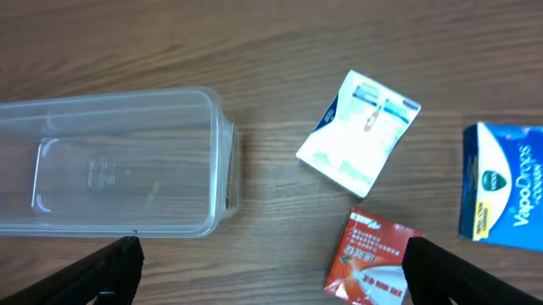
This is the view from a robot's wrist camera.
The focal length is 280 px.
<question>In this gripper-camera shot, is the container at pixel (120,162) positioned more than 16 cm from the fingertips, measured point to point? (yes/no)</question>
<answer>yes</answer>
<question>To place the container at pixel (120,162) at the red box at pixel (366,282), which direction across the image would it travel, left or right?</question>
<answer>right</answer>
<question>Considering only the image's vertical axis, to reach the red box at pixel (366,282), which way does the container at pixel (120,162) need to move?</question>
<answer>down</answer>
